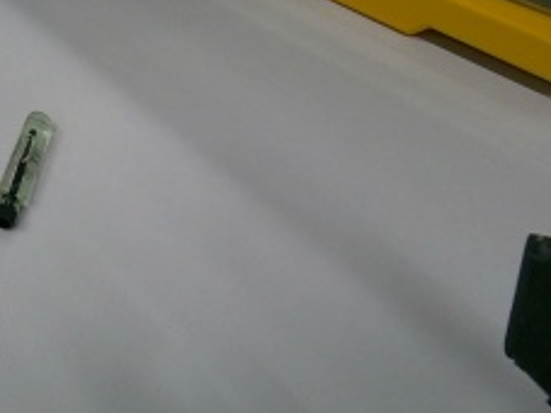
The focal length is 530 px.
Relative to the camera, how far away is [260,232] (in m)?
0.179

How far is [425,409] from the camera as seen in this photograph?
14.6cm

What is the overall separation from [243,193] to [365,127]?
5.8cm

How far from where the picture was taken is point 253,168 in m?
0.197

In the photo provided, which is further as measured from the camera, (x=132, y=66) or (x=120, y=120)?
(x=132, y=66)

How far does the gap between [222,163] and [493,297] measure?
9.9cm

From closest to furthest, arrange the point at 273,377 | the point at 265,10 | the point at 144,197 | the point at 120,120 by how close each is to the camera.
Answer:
the point at 273,377 < the point at 144,197 < the point at 120,120 < the point at 265,10

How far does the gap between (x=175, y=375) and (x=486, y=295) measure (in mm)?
96

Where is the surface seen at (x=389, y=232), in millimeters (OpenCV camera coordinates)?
(37, 8, 182)

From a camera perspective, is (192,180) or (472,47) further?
(472,47)

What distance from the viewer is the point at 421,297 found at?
168 mm

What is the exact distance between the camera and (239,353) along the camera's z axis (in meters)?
0.152

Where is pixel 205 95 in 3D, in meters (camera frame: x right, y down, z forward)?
(-0.030, -0.047, 0.221)

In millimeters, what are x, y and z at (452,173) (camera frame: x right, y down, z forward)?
(62, -12, 200)

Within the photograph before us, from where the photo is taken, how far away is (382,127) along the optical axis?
21.3 cm

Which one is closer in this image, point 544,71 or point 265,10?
point 544,71

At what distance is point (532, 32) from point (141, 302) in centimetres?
17.8

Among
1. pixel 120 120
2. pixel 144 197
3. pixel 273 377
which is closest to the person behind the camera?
pixel 273 377

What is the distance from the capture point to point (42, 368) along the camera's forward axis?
5.71 inches

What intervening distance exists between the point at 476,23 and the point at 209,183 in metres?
0.130

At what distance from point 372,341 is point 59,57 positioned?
185mm

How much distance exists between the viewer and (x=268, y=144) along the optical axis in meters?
0.205

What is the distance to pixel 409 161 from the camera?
0.666 feet
